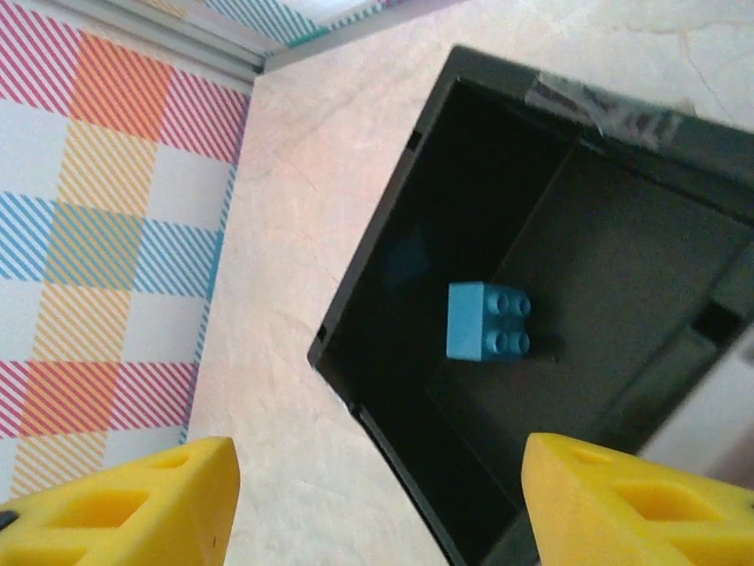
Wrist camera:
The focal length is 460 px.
- To bring the small blue brick at (488, 322) to the black bin at (614, 237), should the robot move it toward the left or the right side of the image? Answer in JSON.
- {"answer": "right"}
- Compared to the black bin at (614, 237), is the small blue brick at (488, 322) down or up on screen? Answer in JSON.
- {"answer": "down"}
